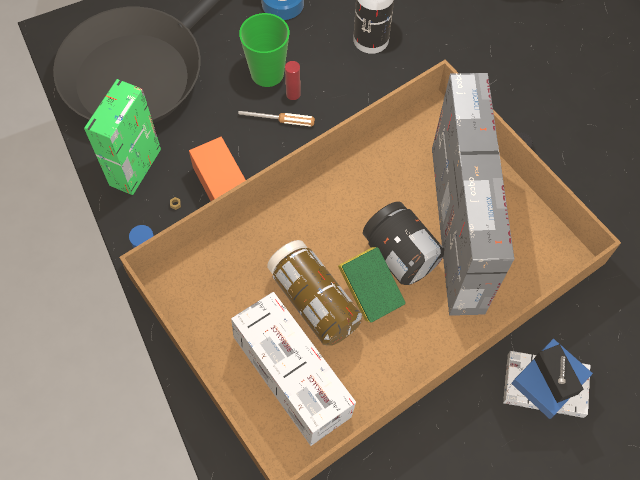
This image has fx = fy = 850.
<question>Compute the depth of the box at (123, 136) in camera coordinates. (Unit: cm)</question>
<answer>122</answer>
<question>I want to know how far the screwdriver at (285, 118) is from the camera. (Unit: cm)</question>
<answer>138</answer>
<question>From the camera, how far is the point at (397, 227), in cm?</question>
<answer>122</answer>
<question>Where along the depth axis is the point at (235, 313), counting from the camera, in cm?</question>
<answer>125</answer>
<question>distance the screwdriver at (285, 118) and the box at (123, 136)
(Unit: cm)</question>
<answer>28</answer>
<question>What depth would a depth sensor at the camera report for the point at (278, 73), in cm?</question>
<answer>140</answer>
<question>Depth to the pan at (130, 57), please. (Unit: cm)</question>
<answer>144</answer>
